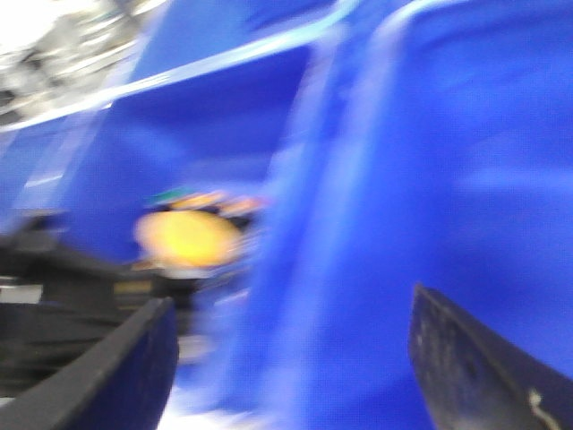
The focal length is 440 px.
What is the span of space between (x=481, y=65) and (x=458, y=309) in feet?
0.917

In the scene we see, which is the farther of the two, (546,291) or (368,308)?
(546,291)

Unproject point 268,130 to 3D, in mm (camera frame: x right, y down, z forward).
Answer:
(-26, -90, 525)

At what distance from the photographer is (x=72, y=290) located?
0.757ft

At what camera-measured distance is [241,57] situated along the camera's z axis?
43.3 centimetres

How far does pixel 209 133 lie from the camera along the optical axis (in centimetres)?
59.0

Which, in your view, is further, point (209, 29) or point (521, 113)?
point (209, 29)

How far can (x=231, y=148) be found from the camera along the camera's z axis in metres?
0.597

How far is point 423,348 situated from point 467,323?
0.019m

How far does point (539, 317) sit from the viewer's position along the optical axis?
0.300m

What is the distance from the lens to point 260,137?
544 mm

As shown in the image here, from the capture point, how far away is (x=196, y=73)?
0.495 m

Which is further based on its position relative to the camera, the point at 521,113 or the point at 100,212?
the point at 100,212

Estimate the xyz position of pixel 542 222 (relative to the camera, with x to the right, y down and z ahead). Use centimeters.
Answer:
(19.0, 1.3, 33.4)

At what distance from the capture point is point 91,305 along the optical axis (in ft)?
0.765

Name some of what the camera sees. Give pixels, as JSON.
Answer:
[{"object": "yellow button", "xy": [187, 238]}]

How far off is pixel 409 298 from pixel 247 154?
368 mm

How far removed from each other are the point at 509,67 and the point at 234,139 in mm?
343
